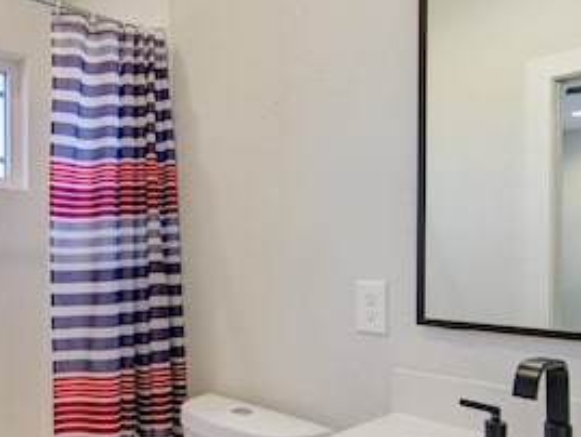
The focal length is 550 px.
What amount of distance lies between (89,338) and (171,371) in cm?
29

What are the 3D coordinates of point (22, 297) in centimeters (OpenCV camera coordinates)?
(-108, 32, 201)

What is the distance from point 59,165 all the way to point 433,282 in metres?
1.05

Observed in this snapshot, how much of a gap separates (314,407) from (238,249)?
487 mm

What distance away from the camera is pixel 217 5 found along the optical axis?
5.58 feet

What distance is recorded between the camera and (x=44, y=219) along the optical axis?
82.3 inches

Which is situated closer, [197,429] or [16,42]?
[197,429]

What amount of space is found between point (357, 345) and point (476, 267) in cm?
32

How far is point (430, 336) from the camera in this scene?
126cm

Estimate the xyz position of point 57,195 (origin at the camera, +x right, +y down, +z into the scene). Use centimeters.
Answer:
(-69, -7, 151)

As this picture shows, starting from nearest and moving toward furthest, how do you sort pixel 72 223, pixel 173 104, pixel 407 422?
1. pixel 407 422
2. pixel 72 223
3. pixel 173 104

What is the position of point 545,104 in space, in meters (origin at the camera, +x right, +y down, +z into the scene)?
(0.45, -0.20, 1.18)

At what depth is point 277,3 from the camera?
1.56m

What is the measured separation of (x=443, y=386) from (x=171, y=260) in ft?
2.82

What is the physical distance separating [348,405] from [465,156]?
2.04 ft

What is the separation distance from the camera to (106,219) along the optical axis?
155 centimetres

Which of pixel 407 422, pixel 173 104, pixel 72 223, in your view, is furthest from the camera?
pixel 173 104

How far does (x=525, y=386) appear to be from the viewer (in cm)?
96

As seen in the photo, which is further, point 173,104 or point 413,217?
point 173,104

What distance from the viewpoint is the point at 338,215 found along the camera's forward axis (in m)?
1.42

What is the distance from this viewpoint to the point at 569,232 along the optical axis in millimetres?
1135

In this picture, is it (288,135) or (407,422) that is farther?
(288,135)

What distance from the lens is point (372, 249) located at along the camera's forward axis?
53.6 inches
